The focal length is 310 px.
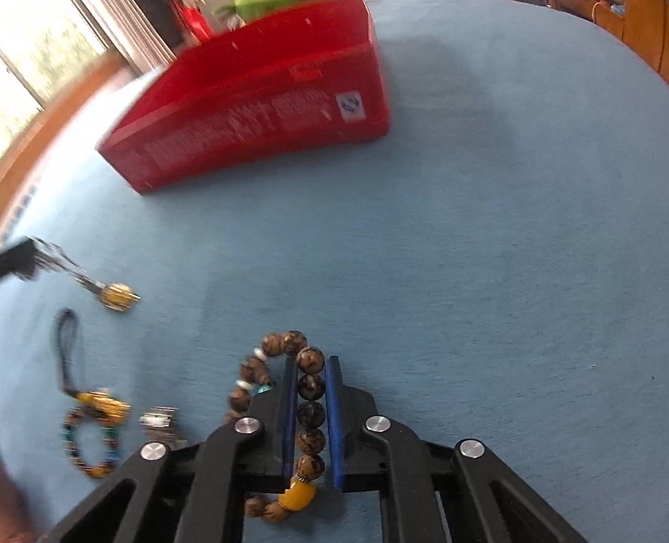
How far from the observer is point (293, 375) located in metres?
0.099

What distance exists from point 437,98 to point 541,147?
0.087 metres

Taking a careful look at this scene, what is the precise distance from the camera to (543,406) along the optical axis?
0.096m

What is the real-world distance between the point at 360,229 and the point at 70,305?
0.847 feet

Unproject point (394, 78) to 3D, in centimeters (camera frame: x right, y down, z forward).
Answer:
(5.5, -16.9, 22.8)

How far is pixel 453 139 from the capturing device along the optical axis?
6.91 inches

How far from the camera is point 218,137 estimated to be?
0.622 ft

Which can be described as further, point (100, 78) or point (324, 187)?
point (100, 78)

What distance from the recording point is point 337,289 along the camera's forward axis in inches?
5.70

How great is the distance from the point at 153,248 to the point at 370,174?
0.159 m

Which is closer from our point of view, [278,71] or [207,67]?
[278,71]

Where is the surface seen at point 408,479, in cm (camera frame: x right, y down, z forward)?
(1.6, 4.3, 5.2)

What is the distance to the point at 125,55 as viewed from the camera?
1210mm

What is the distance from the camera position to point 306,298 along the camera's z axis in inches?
5.78

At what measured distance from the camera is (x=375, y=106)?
168 mm

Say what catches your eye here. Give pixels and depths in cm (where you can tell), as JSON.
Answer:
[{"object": "yellow bead", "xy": [296, 496], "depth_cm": 8.7}, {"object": "brown wooden bead bracelet", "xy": [311, 412]}]

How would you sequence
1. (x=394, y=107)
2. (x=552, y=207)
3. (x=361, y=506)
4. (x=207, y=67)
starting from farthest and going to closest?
(x=207, y=67)
(x=394, y=107)
(x=552, y=207)
(x=361, y=506)

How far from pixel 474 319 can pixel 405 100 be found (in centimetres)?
17.4
